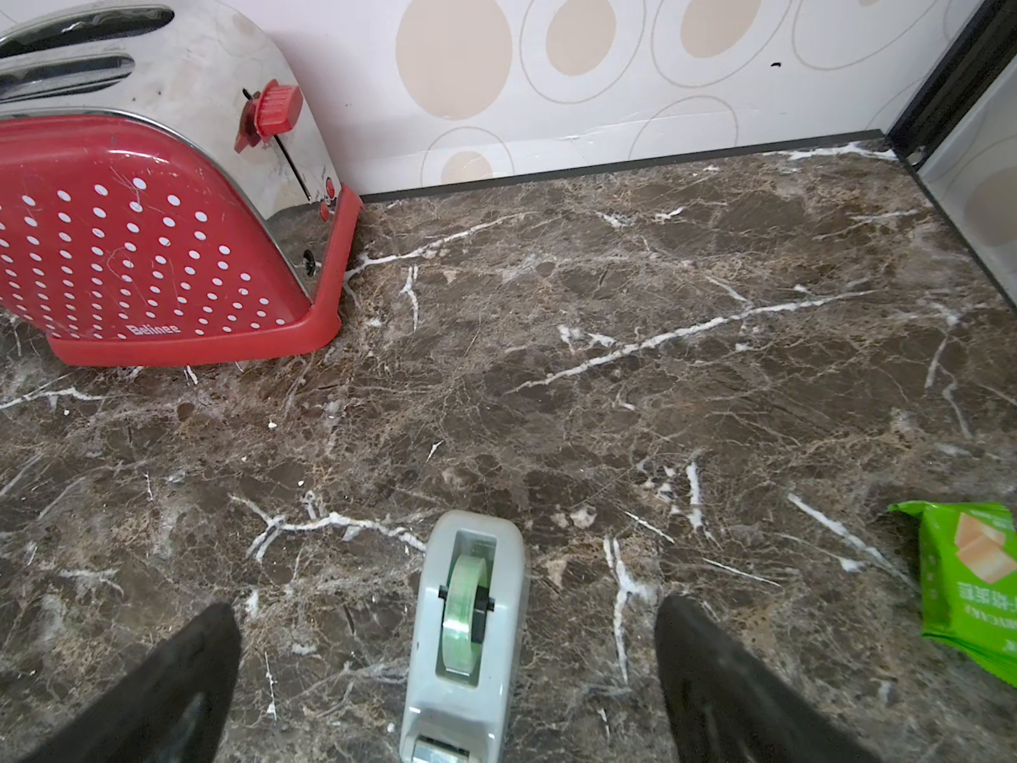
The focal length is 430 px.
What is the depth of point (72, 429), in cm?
37.7
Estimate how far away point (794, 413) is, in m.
0.284
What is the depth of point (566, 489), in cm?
28.5
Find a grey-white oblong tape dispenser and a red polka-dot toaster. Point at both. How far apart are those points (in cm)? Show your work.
Grey-white oblong tape dispenser: at (475, 581), depth ~ 21.5 cm
Red polka-dot toaster: at (111, 173), depth ~ 23.4 cm
Difference in the image plane ~ 28.2 cm
Depth difference = 23.4 - 21.5 = 1.9 cm
Straight-line distance = sqrt(difference in the image plane**2 + depth difference**2) = sqrt(28.2**2 + 1.9**2) = 28.3 cm
